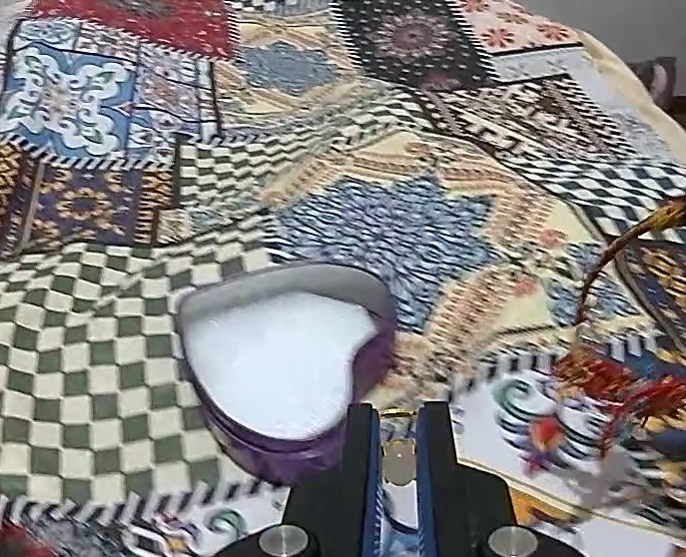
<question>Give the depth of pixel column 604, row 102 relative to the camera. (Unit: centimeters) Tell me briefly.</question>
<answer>Estimated at 62.2 cm.</answer>
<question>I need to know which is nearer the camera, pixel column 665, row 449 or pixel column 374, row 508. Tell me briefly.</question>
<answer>Pixel column 374, row 508 is nearer.</answer>
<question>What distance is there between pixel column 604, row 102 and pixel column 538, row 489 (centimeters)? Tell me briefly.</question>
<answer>54.7 cm</answer>
